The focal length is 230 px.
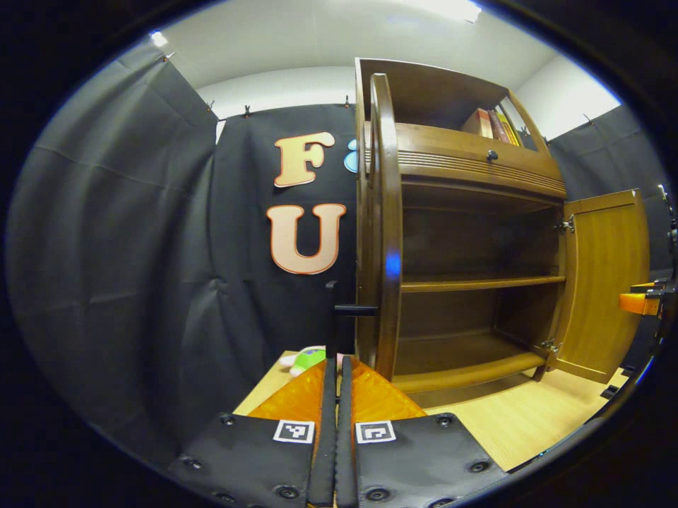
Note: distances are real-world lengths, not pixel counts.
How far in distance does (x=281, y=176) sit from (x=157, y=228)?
61.1 cm

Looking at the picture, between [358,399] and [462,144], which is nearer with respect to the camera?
[358,399]

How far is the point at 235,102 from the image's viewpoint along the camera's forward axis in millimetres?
1105

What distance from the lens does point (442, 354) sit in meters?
0.597

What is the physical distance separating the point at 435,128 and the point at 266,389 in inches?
35.65

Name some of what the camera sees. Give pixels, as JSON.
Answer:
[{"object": "dark bar handle", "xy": [353, 310]}]

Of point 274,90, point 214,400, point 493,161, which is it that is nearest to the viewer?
point 493,161

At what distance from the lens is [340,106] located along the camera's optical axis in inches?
40.12

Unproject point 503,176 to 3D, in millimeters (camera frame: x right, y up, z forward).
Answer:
(376, 205, 388)

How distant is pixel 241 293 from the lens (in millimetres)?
929

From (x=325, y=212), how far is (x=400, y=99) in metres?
0.670

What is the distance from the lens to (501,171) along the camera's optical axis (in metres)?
0.389

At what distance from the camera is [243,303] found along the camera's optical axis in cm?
93.1

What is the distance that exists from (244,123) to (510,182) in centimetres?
134.8

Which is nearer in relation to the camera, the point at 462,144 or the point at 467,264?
the point at 462,144

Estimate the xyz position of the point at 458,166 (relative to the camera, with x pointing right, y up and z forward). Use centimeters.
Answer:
(24.9, 20.9, 39.5)

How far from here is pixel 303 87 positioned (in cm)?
109.0

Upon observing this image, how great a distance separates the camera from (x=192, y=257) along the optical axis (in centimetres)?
72.3
